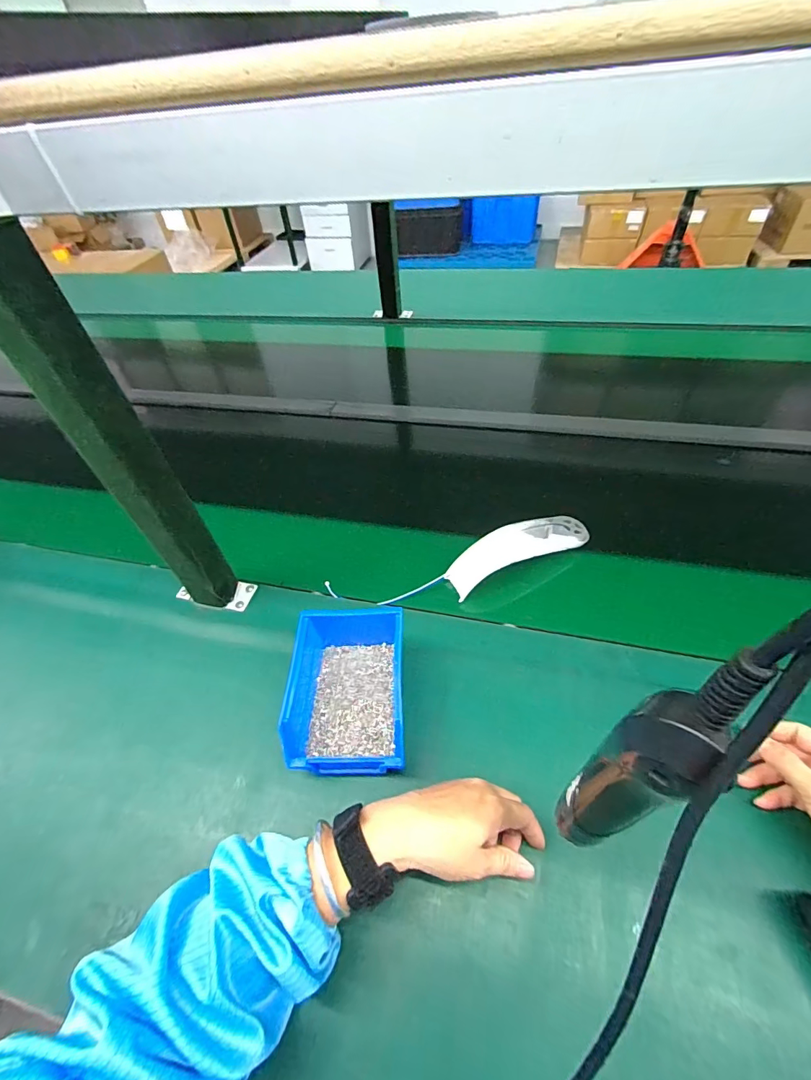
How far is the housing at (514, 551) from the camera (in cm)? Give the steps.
Edges: (446, 581), (578, 520)
Actual size ≈ 18.6 cm
Apparent size = √((578 - 446)² + (581 - 520)²) = 145 px
Focal length ≈ 430 px
Depth = focal length × actual size / apparent size = 430 × 18.6 / 145 = 55.2 cm
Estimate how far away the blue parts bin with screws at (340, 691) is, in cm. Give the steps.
Edges: (340, 610), (340, 776)
Actual size ≈ 16.5 cm
Apparent size = 776 - 610 = 166 px
Depth = focal length × actual size / apparent size = 430 × 16.5 / 166 = 42.7 cm
